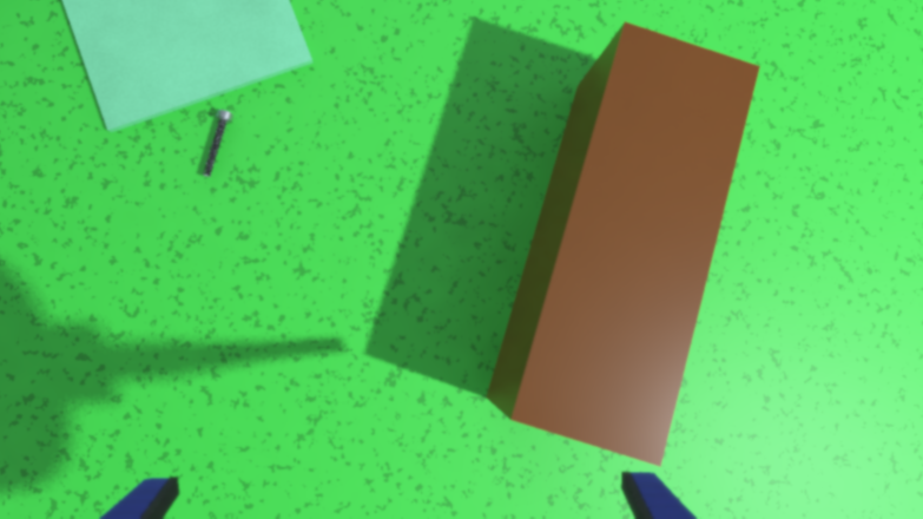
- How much do the fingers need to go left or right to get in line with the tile at (176,26)?
a) 8 centimetres left
b) 8 centimetres right
- a) 8 centimetres left
- If I wanted my jaws lined up with the bolt, how far would I slide sideways?
a) 7 centimetres left
b) 7 centimetres right
- a) 7 centimetres left
- How far should you strafe to line up with the block at (625,244)?
a) 6 centimetres right
b) 6 centimetres left
- a) 6 centimetres right
- What move in the plane at right angles to the fingers makes the tool tip face point (869,201) head-on?
a) 17 centimetres right and 4 centimetres down
b) 17 centimetres left and 4 centimetres down
c) 17 centimetres left and 4 centimetres up
d) 17 centimetres right and 4 centimetres up
- d) 17 centimetres right and 4 centimetres up
- Point (195,374) sits on which side of the fingers, left or right?
a) right
b) left
- b) left
- Straight-line distance, gripper fingertips to point (397,286)?
a) 4 centimetres
b) 9 centimetres
- b) 9 centimetres
- What is the forward (approach-axis) distance from the jaw tips to the block at (625,244)?
a) 1 centimetre
b) 5 centimetres
c) 2 centimetres
d) 3 centimetres
- b) 5 centimetres
